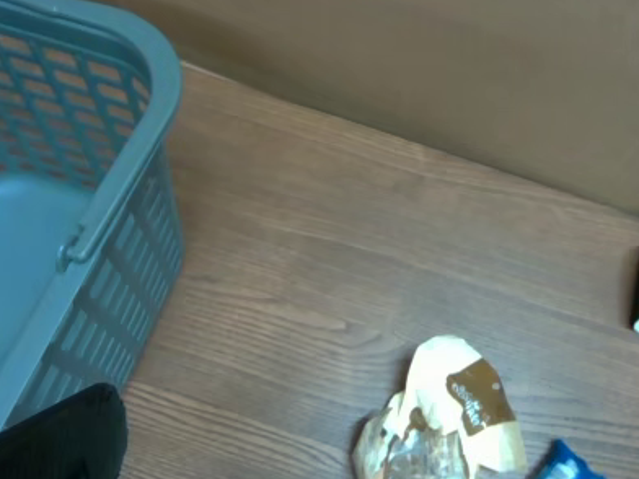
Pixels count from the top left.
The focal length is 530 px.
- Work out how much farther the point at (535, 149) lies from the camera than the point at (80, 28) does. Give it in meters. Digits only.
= 0.234
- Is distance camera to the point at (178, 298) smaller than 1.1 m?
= yes
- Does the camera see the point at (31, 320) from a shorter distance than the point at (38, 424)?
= no
